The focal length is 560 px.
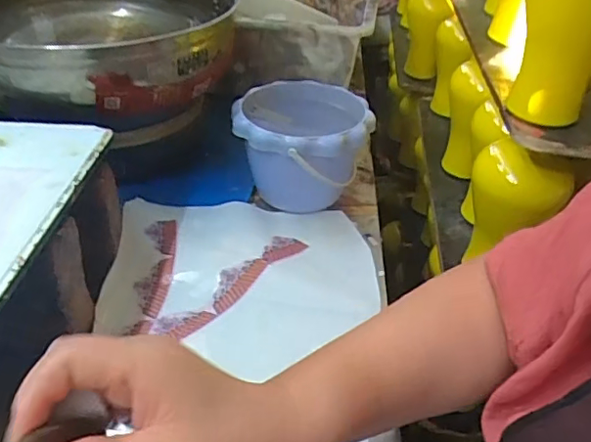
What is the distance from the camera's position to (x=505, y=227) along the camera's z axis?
0.634 metres

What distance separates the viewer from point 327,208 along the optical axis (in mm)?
678

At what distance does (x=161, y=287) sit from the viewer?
1.853 ft

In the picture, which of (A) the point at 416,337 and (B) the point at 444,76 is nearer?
(A) the point at 416,337

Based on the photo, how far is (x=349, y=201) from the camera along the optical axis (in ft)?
2.313

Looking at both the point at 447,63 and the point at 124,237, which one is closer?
the point at 124,237

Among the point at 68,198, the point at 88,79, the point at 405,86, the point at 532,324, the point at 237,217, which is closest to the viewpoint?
the point at 532,324

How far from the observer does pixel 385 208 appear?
4.252ft

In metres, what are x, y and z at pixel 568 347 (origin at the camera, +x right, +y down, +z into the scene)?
(0.138, 0.064, 0.284)

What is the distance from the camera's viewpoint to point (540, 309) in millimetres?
320

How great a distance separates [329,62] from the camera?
88.3cm

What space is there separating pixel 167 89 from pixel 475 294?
1.277 feet

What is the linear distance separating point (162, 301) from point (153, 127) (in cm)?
21.7

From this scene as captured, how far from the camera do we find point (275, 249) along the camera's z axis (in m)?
0.606

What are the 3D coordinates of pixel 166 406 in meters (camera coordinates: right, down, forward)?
(-0.058, 0.083, 0.253)

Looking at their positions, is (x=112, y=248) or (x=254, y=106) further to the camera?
(x=254, y=106)

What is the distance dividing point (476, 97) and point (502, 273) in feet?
1.720

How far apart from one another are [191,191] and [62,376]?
0.472m

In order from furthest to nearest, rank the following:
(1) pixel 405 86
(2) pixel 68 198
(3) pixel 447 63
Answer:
(1) pixel 405 86 > (3) pixel 447 63 > (2) pixel 68 198

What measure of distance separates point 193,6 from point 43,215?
0.509 m

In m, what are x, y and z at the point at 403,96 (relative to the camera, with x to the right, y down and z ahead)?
(0.253, -0.292, 1.317)

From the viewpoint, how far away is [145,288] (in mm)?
557

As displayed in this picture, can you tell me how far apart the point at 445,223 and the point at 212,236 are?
0.342m
